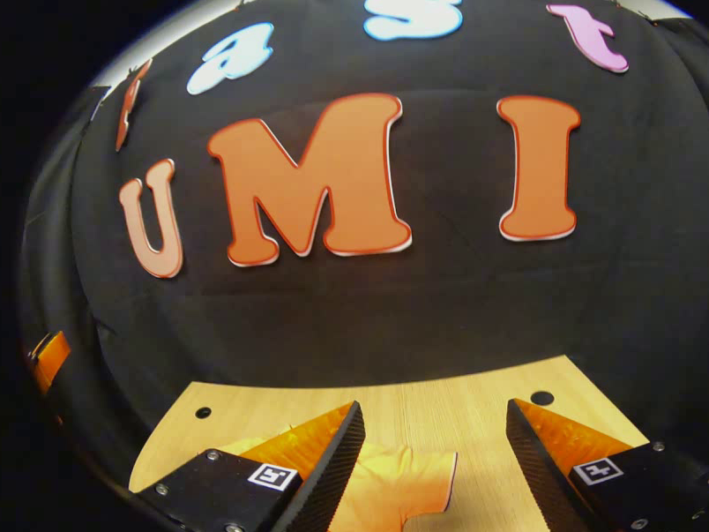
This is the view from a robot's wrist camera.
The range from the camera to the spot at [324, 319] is 57.1cm.
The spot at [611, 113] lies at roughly 30.3cm from the camera.
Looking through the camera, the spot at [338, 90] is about 40.1cm away.
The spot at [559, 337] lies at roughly 51.0cm from the camera.
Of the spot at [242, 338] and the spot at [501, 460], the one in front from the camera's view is the spot at [501, 460].
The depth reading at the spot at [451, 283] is 49.7cm.
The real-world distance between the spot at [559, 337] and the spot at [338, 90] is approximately 74.6cm.
